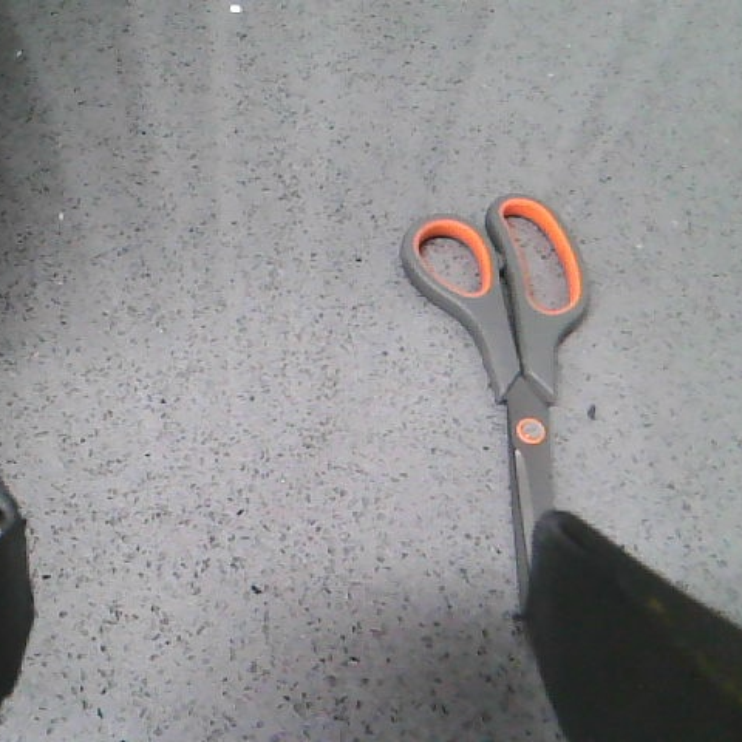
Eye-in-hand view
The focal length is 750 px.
Relative to the gripper, is the scissors @ [518, 333] on the left?
no

In the direction the gripper is pointing, how far off is the scissors @ [518, 333]? Round it. Spell it out.
twenty centimetres

